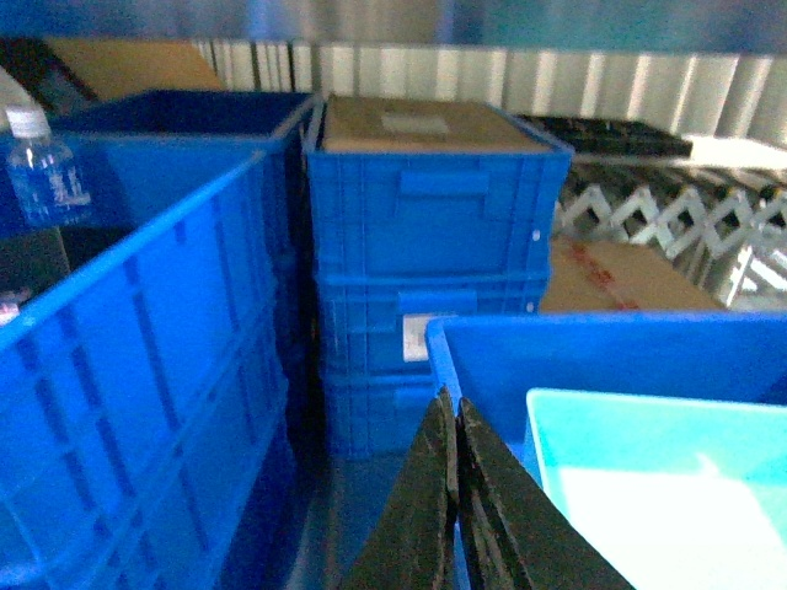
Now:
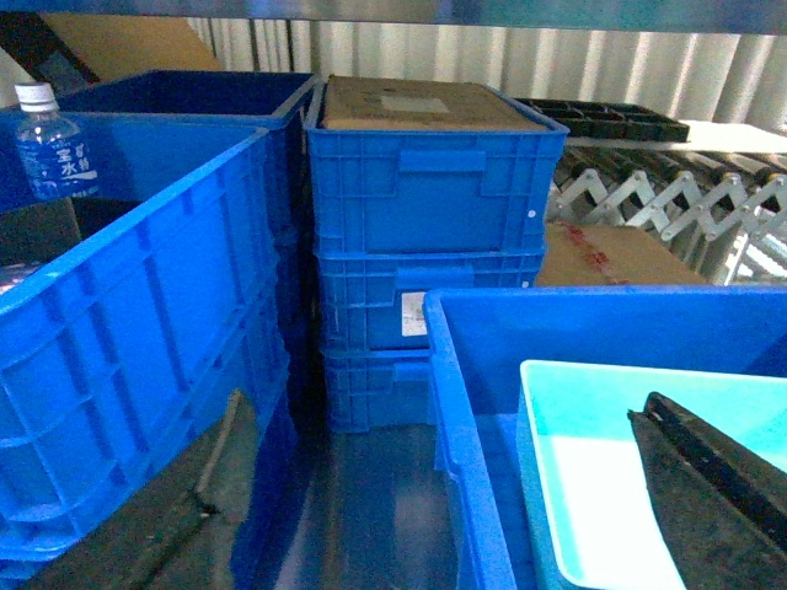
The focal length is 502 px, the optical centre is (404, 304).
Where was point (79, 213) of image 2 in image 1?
[71, 240]
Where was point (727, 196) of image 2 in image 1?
[732, 212]
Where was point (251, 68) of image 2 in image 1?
[252, 87]
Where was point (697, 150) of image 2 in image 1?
[701, 166]
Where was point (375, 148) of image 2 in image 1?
[375, 171]
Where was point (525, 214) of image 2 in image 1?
[530, 237]
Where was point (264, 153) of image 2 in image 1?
[262, 176]
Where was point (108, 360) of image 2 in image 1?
[92, 405]
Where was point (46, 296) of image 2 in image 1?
[22, 346]
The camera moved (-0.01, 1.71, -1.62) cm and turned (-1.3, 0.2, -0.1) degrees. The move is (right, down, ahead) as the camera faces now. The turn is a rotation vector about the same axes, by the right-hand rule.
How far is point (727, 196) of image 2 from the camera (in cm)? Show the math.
Same point in image 1: (732, 212)
Lens distortion: small
Corrected for the turn = (732, 212) rotated by (1.3, -0.2, 0.1) degrees = (731, 201)
Shift in y = 201 − 196 = 5 px, too small to triangulate
Estimated depth ≈ 114.1 cm
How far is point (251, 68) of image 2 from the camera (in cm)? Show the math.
Same point in image 1: (252, 87)
Lens distortion: small
Corrected for the turn = (252, 87) rotated by (1.3, -0.2, 0.1) degrees = (249, 73)
Shift in y = 73 − 68 = 5 px, too small to triangulate
Estimated depth ≈ 144.3 cm
